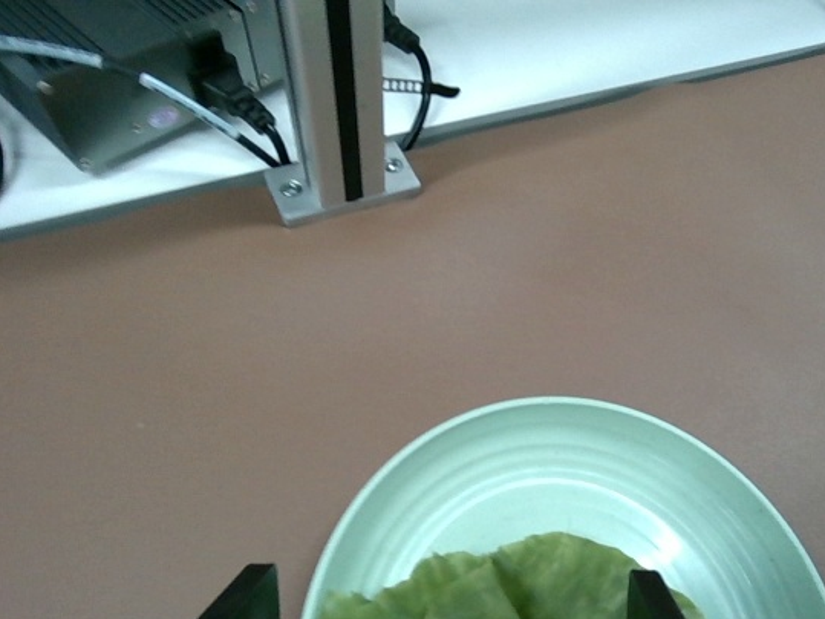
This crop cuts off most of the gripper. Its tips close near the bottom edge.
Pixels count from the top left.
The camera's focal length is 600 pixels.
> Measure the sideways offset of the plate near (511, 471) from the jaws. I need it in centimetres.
Right by 1.9 centimetres
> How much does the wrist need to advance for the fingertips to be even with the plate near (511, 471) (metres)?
0.095 metres
